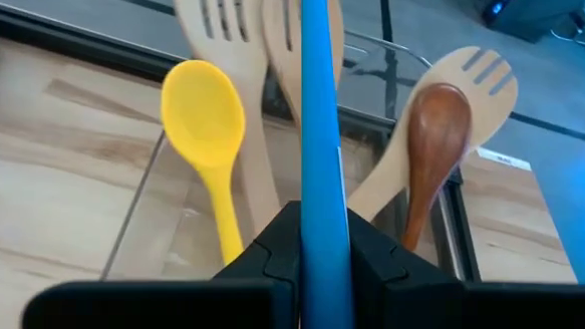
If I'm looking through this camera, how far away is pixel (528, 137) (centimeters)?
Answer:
The camera is 193.5 cm from pixel (528, 137).
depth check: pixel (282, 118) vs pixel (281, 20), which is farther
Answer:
It's pixel (282, 118).
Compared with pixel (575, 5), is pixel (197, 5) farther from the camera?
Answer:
No.
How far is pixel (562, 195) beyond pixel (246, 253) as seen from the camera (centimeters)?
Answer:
Estimated 164.9 cm.
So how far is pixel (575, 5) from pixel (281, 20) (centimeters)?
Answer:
Estimated: 335.0 cm.
